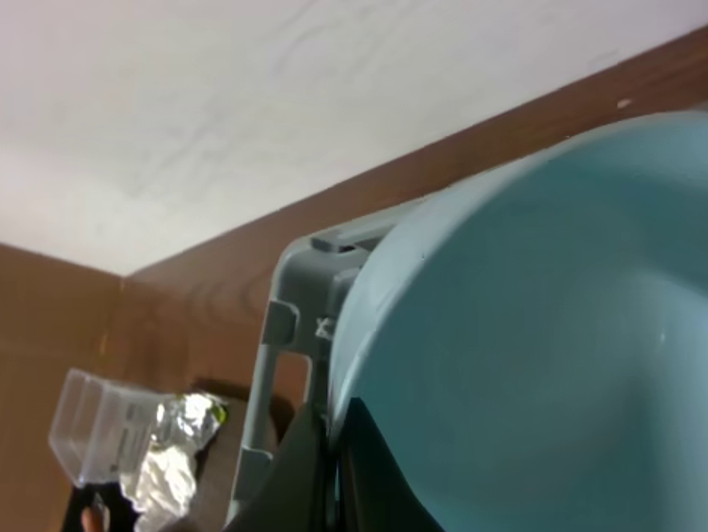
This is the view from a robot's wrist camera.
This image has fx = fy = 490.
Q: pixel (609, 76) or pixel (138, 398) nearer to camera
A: pixel (609, 76)
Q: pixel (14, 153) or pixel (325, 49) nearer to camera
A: pixel (325, 49)
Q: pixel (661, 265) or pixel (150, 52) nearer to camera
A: pixel (661, 265)
